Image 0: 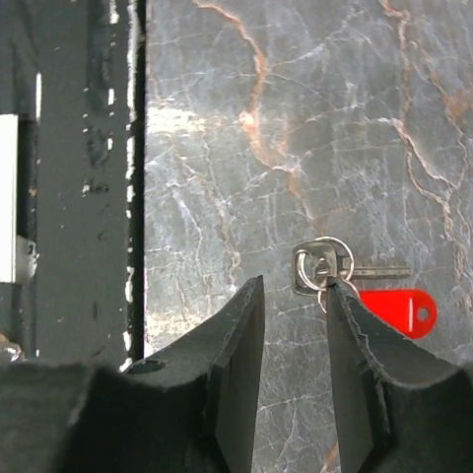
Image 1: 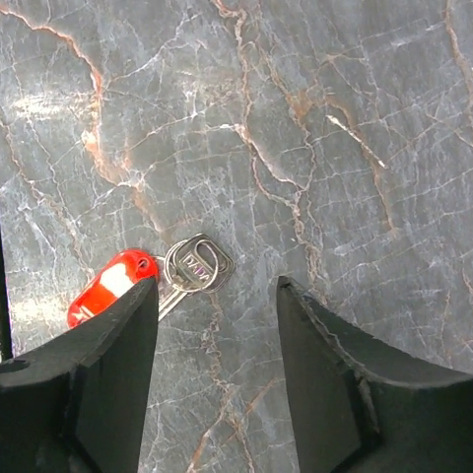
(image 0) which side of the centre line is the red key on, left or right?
Right.
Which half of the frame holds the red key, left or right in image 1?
Left.
